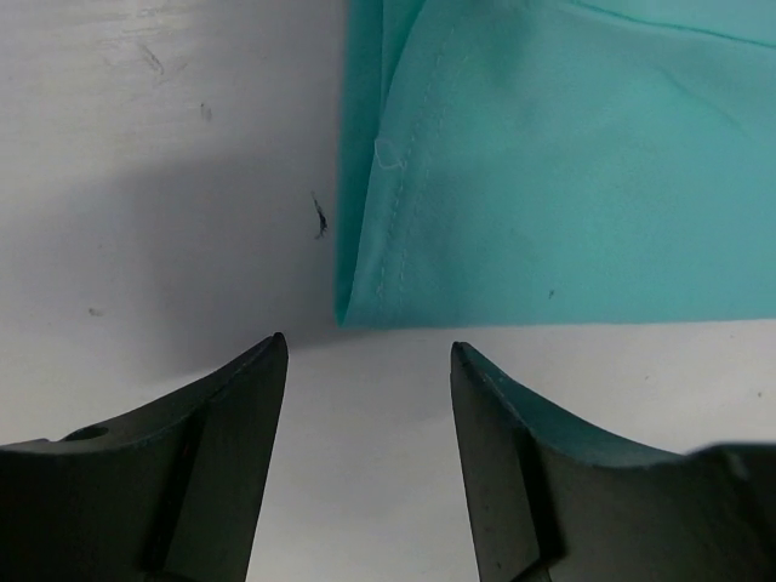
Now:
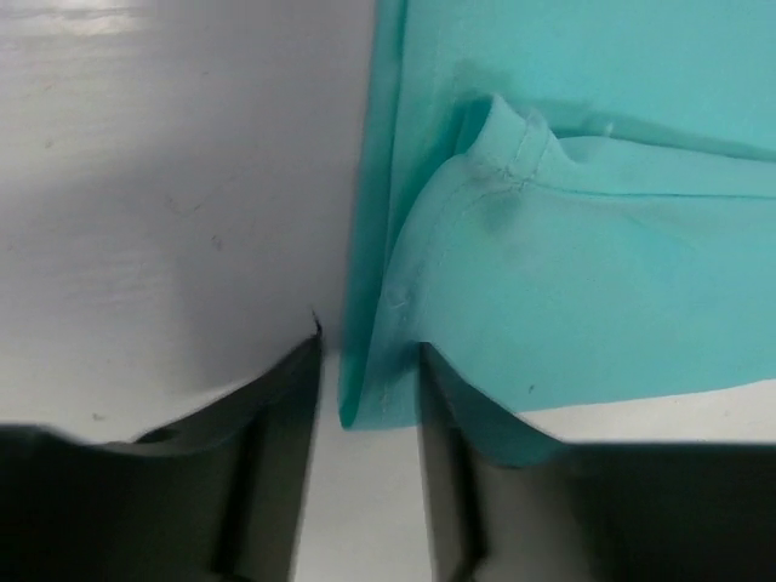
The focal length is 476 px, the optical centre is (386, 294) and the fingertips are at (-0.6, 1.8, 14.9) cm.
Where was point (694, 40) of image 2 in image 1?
out of view
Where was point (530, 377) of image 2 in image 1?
[549, 280]
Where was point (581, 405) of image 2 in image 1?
[611, 324]
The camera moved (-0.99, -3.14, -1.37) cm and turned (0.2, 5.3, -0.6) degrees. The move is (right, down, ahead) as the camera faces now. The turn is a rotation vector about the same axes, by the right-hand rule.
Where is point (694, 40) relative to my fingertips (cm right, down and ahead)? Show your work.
Match in image 1: out of view, so can't triangulate
Depth by eye ≈ 13.8 cm
Right of the camera ≈ 9.1 cm
Down from the camera ≈ -7.5 cm
Offset = (right, down, depth) − fingertips = (9.1, -7.5, 13.8) − (-0.6, 1.8, 14.9) = (9.7, -9.3, -1.1) cm
Between the fingers? no
